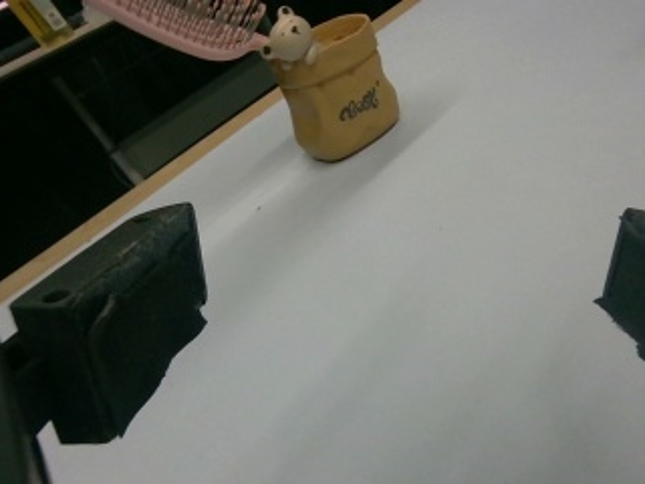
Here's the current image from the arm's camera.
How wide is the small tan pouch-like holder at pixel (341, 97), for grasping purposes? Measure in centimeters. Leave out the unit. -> 7.3
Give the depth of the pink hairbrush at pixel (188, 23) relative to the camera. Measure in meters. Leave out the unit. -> 0.247
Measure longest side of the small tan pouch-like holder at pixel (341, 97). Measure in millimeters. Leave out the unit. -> 103
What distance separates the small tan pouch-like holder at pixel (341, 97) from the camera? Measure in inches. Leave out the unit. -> 11.8
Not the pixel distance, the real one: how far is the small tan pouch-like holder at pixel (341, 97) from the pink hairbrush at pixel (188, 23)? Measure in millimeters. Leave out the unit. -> 102
